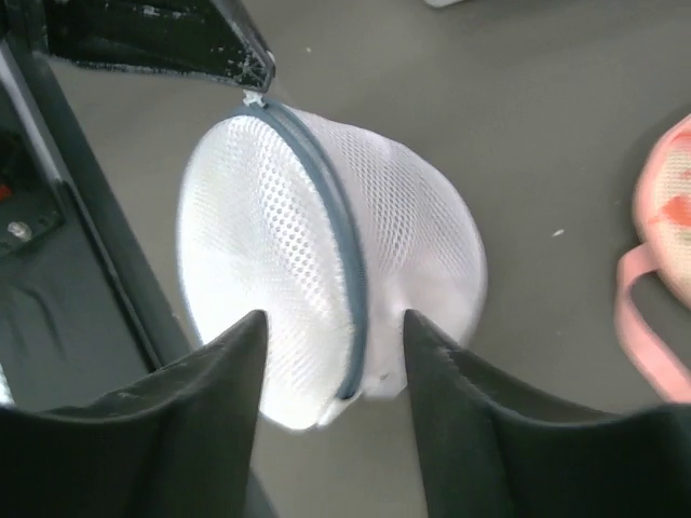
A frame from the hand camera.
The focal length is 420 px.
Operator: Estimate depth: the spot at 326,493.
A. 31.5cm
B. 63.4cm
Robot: A
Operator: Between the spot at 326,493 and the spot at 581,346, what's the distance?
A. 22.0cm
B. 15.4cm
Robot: A
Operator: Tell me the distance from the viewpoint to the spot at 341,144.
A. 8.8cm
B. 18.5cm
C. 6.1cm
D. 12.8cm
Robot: B
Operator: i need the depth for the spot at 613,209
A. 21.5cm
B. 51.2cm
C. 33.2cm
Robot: C
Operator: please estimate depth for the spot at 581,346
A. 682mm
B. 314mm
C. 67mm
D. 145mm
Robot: B
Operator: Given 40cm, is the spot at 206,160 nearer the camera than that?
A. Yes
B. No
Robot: A
